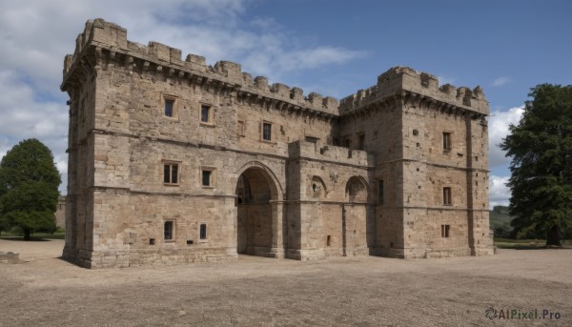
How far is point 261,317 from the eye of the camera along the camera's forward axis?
29.8 feet

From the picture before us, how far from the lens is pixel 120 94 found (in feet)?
61.3

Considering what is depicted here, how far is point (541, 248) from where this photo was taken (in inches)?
1396

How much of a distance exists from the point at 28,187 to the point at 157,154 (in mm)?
25739

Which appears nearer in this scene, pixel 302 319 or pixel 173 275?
pixel 302 319

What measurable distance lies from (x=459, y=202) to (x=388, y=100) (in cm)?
826

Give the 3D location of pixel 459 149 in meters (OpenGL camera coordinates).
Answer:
(11.37, 0.94, -28.25)

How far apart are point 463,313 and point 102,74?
1634 cm

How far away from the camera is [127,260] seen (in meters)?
17.8

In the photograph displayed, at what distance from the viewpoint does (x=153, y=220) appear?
19.1m

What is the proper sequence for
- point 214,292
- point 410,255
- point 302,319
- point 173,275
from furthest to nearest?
point 410,255 → point 173,275 → point 214,292 → point 302,319

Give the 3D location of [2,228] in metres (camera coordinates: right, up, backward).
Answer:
(-26.02, -5.95, -39.44)

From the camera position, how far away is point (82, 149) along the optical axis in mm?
20719

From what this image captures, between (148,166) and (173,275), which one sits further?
(148,166)

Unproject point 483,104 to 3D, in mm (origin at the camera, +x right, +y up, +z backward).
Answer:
(13617, 4069, -29594)

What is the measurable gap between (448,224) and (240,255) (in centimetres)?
1310

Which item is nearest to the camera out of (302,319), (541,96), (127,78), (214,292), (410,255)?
(302,319)

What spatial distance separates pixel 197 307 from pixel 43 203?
35.0 m

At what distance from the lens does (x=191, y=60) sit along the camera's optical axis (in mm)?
21188

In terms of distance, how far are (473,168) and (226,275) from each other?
19.4 meters

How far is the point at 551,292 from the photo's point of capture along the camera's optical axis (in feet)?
42.1

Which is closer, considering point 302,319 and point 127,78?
point 302,319

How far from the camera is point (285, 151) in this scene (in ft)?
81.6
